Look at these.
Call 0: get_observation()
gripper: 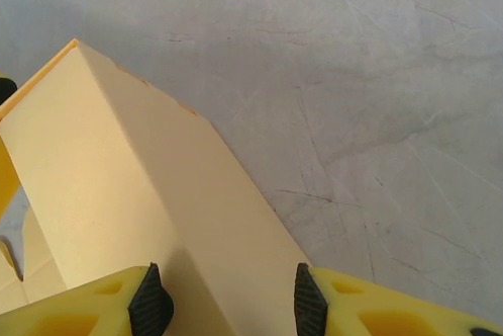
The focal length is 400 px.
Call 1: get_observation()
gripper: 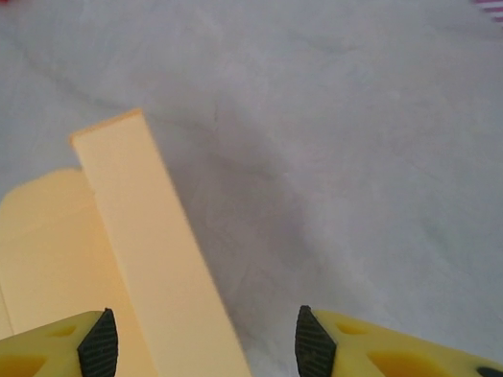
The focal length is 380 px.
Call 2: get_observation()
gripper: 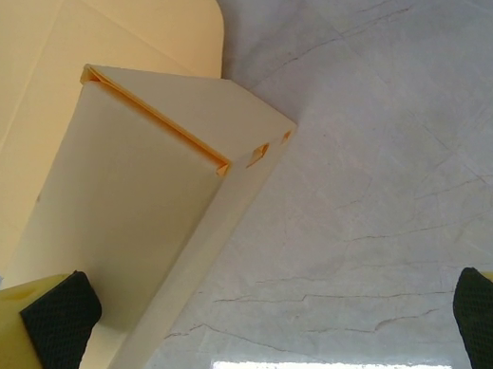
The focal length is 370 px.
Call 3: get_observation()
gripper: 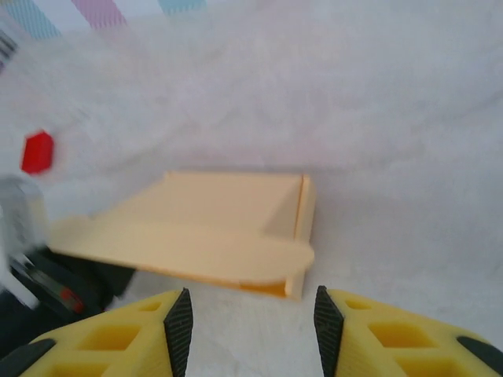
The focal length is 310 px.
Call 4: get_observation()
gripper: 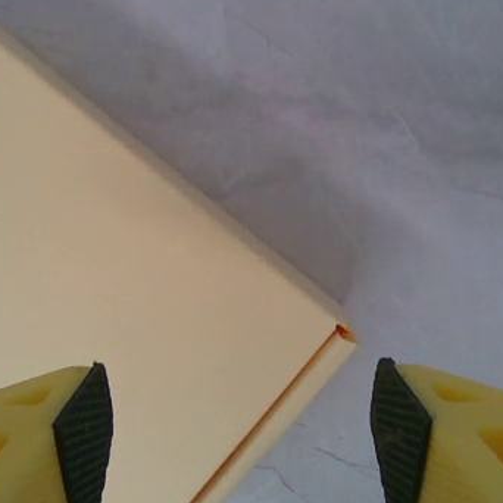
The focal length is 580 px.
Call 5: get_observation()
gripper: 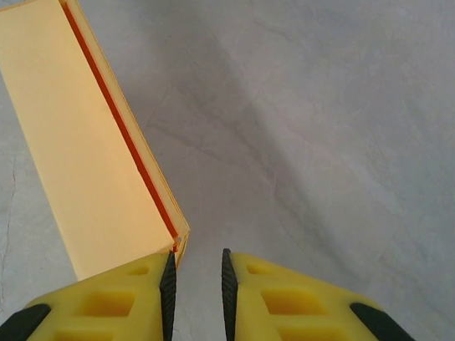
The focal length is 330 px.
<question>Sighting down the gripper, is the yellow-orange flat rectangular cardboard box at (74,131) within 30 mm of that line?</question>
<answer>no</answer>
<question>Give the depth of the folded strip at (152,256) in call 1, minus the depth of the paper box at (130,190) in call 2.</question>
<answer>87 mm</answer>
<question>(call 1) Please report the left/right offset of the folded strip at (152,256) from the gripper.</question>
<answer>left by 24 mm</answer>
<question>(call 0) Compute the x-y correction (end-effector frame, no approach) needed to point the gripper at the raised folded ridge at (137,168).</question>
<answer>left by 25 mm, then up by 18 mm</answer>
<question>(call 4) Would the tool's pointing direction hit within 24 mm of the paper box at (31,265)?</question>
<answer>no</answer>
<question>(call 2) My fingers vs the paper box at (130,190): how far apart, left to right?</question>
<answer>left by 35 mm</answer>
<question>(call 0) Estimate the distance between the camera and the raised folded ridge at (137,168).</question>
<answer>about 106 mm</answer>
